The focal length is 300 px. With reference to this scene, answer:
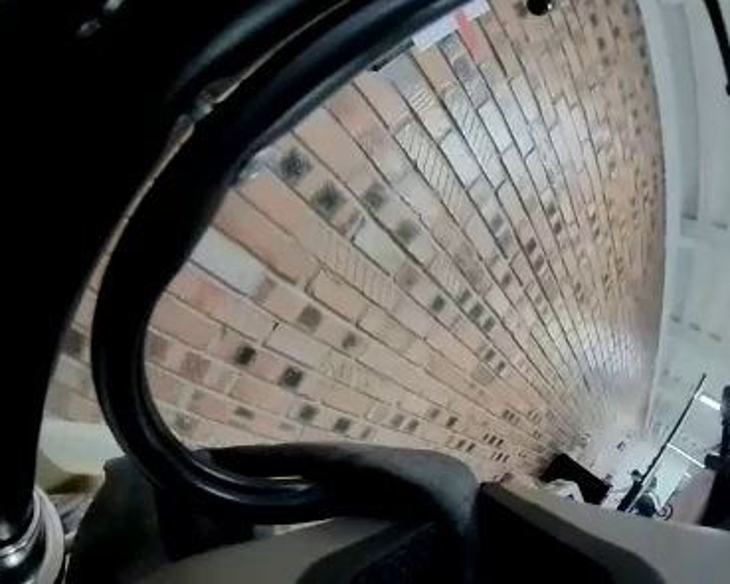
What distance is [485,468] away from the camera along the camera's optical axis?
1025 millimetres

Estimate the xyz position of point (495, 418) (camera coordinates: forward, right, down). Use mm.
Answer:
(921, 448, 450)

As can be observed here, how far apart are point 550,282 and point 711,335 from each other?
272.6 cm

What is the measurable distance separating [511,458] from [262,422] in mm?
1139

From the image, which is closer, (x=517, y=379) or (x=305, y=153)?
(x=305, y=153)

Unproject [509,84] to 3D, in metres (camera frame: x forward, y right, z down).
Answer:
(0.532, 0.267, -0.454)

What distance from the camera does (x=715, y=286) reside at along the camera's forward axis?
1306 mm

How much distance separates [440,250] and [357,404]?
382mm

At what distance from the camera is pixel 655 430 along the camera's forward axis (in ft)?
7.93

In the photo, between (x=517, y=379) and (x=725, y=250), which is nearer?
(x=517, y=379)

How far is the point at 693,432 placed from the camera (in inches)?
79.19

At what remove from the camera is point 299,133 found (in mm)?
447

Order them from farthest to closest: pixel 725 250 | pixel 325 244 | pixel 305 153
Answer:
pixel 725 250, pixel 325 244, pixel 305 153

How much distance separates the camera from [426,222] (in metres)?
0.58

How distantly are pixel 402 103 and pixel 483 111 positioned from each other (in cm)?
18.1

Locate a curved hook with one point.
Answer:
[125,315]

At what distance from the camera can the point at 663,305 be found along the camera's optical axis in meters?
1.50

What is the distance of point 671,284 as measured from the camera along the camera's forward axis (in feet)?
4.69
